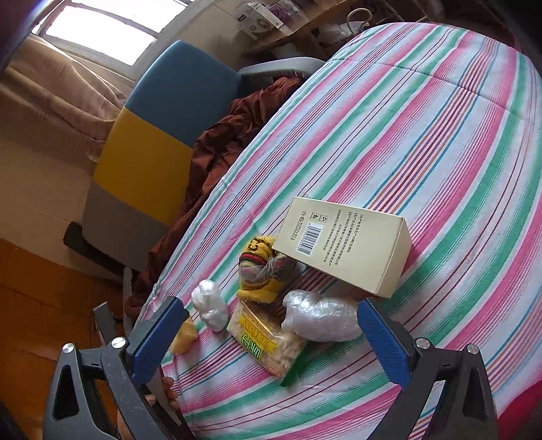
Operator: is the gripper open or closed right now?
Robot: it's open
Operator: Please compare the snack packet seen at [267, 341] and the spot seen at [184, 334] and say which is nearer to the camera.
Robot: the snack packet
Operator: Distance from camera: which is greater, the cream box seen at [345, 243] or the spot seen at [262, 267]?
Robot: the spot seen at [262, 267]
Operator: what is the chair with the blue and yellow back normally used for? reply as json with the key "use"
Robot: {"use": "sitting on"}
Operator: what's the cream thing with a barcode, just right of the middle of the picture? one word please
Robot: box
